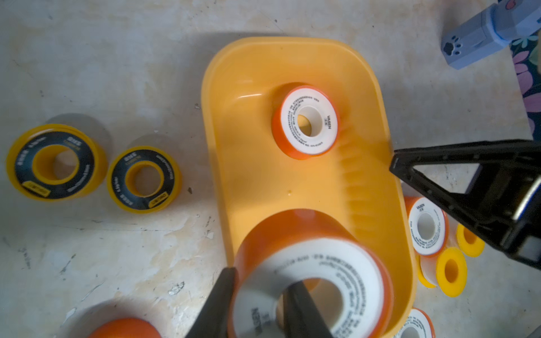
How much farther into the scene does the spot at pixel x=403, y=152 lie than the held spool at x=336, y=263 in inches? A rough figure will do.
3
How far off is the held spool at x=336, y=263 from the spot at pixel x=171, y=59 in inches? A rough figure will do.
9
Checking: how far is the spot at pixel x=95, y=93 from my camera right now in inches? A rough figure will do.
7
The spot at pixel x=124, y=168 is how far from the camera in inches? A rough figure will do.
6
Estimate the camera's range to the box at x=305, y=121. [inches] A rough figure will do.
8
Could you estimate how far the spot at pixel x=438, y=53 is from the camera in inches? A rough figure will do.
12
